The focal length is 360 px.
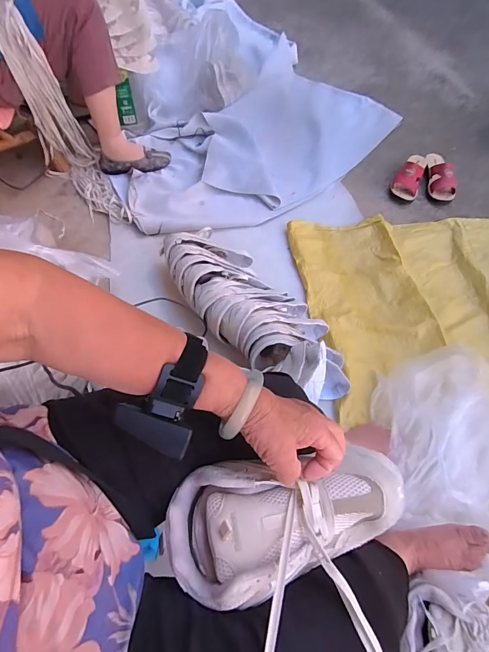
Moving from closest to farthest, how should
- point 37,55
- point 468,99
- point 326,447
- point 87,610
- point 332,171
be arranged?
point 87,610 < point 326,447 < point 37,55 < point 332,171 < point 468,99

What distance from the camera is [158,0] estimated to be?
156.7 cm

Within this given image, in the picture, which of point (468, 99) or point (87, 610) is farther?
point (468, 99)

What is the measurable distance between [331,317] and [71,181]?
94.1 centimetres

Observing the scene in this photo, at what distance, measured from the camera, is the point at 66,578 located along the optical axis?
0.818 feet

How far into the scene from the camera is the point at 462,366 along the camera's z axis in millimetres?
750

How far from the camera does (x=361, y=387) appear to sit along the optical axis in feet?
2.652

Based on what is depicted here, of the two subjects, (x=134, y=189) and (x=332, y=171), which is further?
(x=332, y=171)

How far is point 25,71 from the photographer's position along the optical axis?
0.936 metres

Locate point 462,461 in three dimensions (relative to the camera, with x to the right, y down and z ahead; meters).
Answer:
(0.412, 0.257, 0.672)

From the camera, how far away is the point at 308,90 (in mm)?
1428

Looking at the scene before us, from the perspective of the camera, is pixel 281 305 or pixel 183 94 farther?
pixel 183 94

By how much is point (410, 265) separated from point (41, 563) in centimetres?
105.7

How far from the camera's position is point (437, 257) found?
41.11 inches

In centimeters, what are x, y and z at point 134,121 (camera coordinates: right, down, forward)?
(-38.4, -71.2, 124.2)

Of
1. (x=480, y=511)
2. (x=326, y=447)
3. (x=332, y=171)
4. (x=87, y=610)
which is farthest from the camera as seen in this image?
(x=332, y=171)

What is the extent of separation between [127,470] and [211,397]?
12.3 cm

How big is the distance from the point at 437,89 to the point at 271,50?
747 millimetres

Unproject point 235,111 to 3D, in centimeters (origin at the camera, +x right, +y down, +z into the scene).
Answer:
(-3.4, -78.1, 129.4)

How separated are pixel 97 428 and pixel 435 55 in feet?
7.088

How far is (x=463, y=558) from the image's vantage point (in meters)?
0.606

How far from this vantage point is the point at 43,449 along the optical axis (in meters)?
0.310

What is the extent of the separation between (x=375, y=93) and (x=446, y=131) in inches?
14.36
